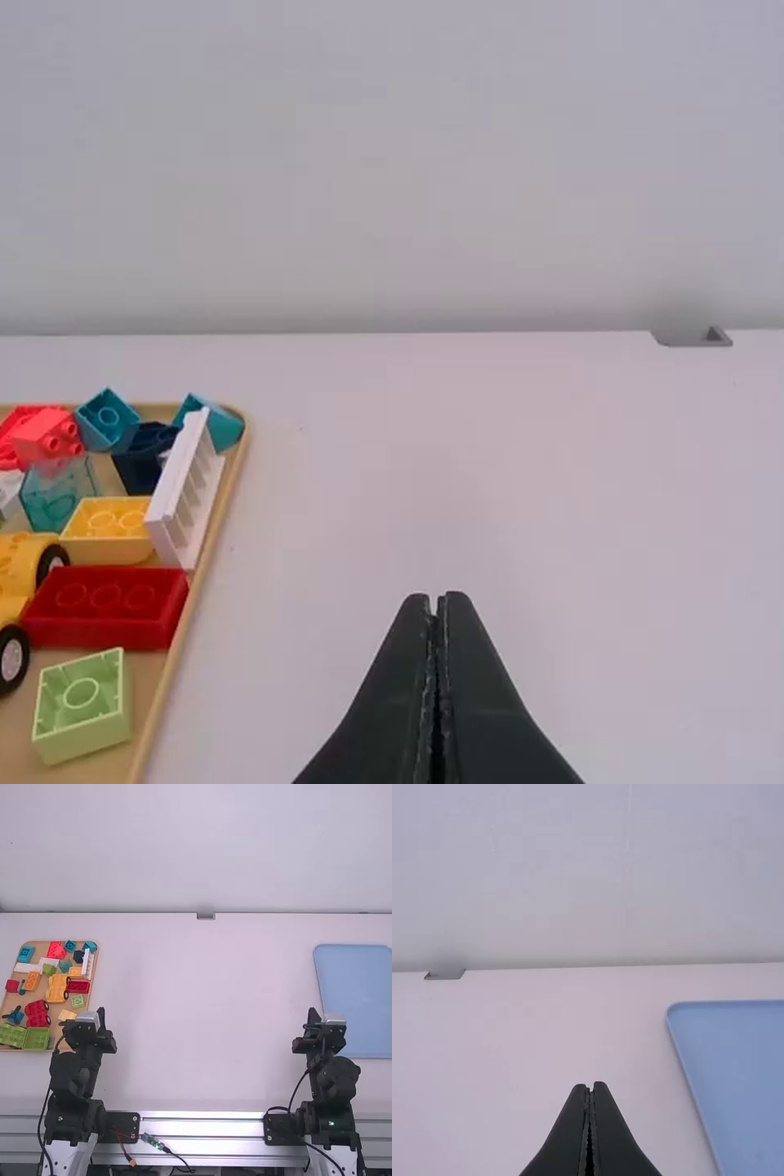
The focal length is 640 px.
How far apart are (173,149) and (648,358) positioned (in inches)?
16.34

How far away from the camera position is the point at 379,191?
0.526 metres

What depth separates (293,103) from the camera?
490mm

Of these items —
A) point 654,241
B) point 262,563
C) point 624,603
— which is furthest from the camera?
point 654,241

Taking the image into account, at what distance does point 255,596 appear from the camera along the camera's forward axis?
12.80 inches

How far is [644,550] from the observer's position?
342mm

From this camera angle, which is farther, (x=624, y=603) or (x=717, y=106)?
(x=717, y=106)

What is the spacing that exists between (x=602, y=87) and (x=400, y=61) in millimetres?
155

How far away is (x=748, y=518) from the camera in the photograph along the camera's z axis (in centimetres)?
35.8

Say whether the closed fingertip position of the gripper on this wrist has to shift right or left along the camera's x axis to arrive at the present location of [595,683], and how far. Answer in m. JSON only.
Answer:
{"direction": "right", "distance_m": 0.085}

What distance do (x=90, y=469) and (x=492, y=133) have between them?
1.234 ft

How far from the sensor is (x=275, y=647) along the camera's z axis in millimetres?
301

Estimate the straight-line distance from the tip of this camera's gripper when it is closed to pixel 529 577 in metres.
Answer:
0.252

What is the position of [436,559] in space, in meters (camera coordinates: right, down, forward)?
(0.025, 0.090, 0.342)

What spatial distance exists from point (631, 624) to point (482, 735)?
28.2 cm

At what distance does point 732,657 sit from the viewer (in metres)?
0.285

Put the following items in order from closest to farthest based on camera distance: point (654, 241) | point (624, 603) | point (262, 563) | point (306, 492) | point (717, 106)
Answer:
1. point (624, 603)
2. point (262, 563)
3. point (306, 492)
4. point (717, 106)
5. point (654, 241)

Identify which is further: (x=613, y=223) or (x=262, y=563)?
(x=613, y=223)

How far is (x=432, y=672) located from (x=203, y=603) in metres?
0.279

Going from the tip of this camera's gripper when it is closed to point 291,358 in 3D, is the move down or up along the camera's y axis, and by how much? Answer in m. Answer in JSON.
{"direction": "up", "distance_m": 0.062}

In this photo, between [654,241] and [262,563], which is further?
[654,241]

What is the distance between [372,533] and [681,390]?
267mm

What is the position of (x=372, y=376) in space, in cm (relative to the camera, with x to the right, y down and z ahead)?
(-1.4, -1.2, 50.0)

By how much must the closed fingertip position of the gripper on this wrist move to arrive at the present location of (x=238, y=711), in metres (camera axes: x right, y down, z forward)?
(-0.072, 0.102, 0.181)

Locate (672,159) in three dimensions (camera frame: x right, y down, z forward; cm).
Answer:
(22.9, -19.0, 50.8)

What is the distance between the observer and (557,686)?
0.277 m

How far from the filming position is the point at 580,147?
1.655 feet
